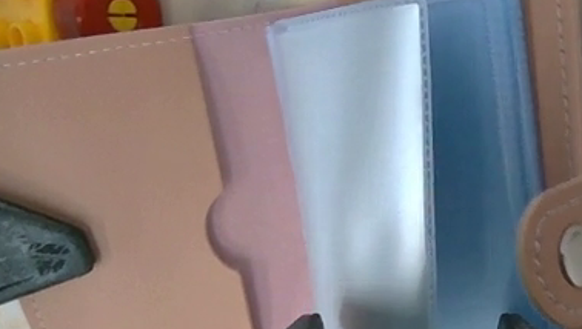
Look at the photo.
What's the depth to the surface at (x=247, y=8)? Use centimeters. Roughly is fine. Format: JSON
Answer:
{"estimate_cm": 19}
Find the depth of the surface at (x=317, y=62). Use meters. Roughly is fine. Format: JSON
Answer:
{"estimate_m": 0.15}
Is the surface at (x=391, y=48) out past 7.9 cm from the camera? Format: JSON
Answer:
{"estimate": true}
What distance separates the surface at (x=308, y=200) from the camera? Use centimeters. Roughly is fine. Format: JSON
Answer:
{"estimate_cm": 16}
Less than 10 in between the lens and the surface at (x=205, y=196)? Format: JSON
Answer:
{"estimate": true}
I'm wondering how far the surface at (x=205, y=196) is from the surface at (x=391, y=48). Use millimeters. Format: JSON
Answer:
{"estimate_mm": 73}
